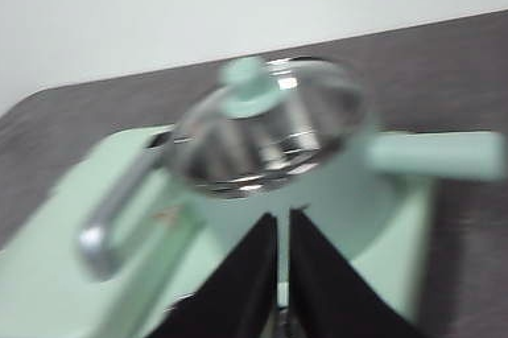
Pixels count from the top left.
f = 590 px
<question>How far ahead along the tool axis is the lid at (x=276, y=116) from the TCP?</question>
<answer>11.5 inches</answer>
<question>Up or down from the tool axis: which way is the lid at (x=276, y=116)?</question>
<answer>Down</answer>
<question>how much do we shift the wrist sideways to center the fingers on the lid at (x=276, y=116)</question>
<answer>Left 0.1 inches</answer>
